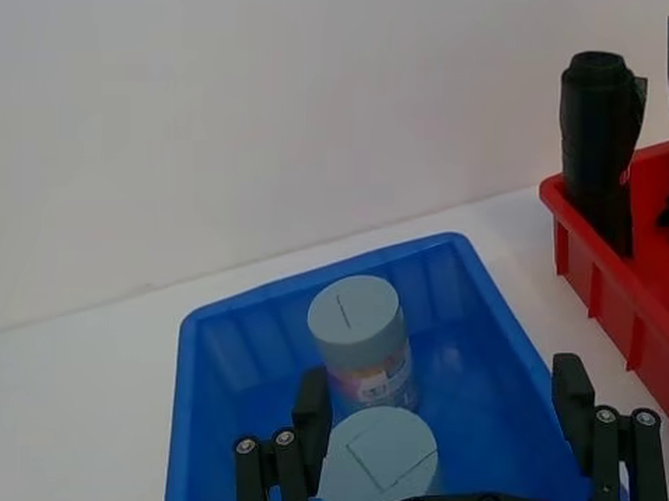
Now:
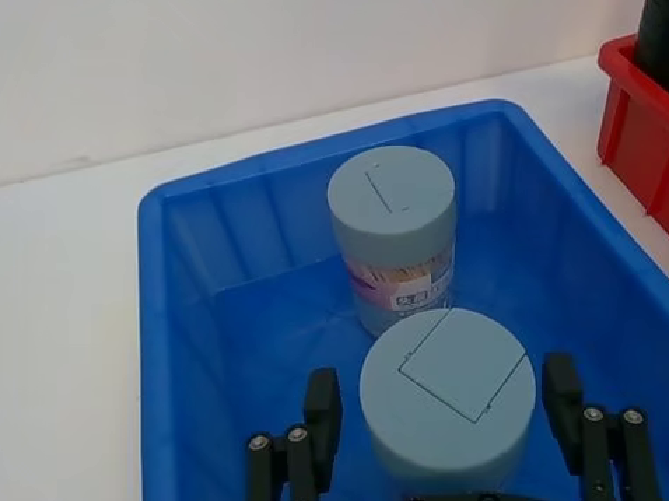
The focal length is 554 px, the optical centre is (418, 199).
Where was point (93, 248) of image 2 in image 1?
[152, 356]
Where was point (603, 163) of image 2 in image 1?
[559, 273]
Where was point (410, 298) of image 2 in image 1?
[372, 391]
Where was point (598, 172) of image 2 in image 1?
[556, 282]
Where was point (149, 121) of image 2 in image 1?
[198, 252]
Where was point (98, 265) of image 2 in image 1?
[155, 369]
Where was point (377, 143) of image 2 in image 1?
[355, 272]
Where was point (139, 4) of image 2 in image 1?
[192, 170]
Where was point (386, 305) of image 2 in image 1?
[354, 397]
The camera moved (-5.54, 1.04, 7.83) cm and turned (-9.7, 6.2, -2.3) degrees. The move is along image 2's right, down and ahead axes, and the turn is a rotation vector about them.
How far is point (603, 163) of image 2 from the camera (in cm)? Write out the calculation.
Same point in image 1: (559, 273)
Lens distortion: small
Corrected for the turn = (559, 273) rotated by (9.7, -6.2, 2.3) degrees = (494, 182)
Shift in x = 494 - 603 = -109 px
Pixels from centre = 494 - 418 = 76 px
Depth = (focal length * move right - pixels from centre * move ahead) / shift = (554 * (-5.54) - 76 * 7.83) / (-109) = (-3069.16 - 595.08) / (-109) = -3664.24 / (-109) = 33.6 cm
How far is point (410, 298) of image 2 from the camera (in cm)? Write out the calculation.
Same point in image 1: (372, 391)
Lens distortion: small
Corrected for the turn = (372, 391) rotated by (9.7, -6.2, 2.3) degrees = (308, 290)
Shift in x = 308 - 410 = -102 px
Pixels from centre = 308 - 418 = -110 px
Depth = (focal length * move right - pixels from centre * move ahead) / shift = (554 * (-5.54) - (-110) * 7.83) / (-102) = (-3069.16 - (-861.3)) / (-102) = -2207.86 / (-102) = 21.6 cm
